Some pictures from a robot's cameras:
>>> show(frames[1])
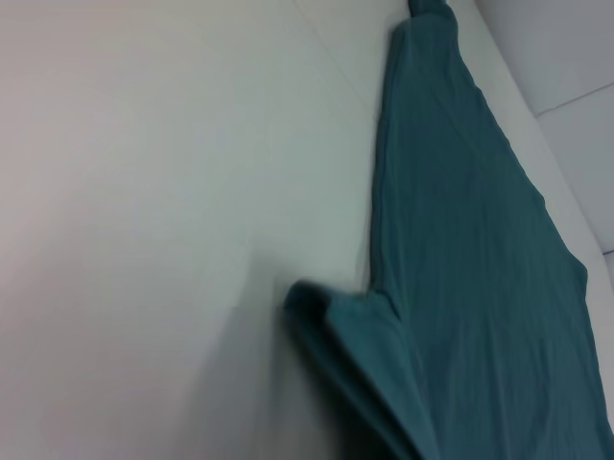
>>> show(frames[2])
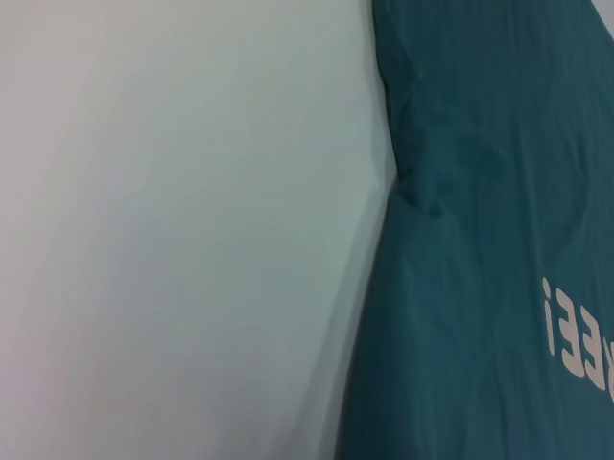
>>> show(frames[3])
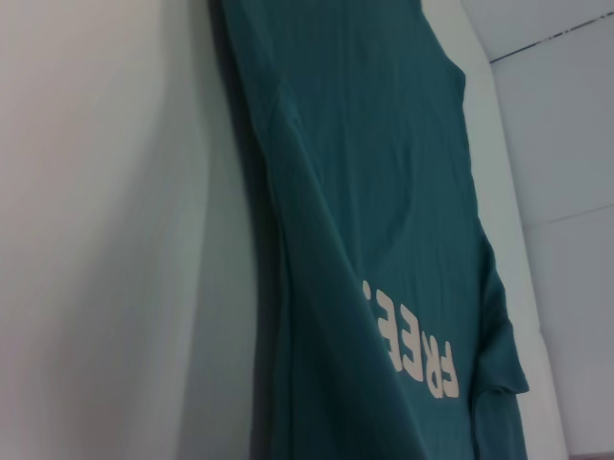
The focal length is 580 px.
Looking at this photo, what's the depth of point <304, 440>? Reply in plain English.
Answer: Roughly 25.4 centimetres from the viewpoint.
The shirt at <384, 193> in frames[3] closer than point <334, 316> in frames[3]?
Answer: no
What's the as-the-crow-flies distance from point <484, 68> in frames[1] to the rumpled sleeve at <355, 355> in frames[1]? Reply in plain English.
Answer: About 61.3 centimetres.
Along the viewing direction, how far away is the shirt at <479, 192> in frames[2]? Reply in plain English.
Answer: It's about 32.7 centimetres away.
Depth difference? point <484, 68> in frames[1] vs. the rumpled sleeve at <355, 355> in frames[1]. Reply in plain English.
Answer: 51.1 centimetres.
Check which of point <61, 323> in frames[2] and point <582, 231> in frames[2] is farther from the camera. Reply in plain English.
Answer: The farther one is point <582, 231> in frames[2].
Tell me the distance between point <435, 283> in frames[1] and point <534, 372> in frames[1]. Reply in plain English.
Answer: ~18.4 centimetres
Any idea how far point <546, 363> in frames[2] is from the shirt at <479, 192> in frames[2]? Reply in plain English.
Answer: Somewhere around 10.5 centimetres.
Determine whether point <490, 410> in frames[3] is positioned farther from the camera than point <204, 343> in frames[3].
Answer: yes
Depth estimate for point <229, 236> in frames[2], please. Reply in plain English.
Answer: Roughly 18.6 centimetres from the viewpoint.
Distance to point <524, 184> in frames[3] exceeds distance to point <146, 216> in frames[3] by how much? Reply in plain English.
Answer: Close to 79.8 centimetres.
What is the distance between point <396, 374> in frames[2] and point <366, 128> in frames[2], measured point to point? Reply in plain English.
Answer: About 11.0 centimetres.
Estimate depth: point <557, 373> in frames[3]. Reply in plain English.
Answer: Somewhere near 88.3 centimetres.
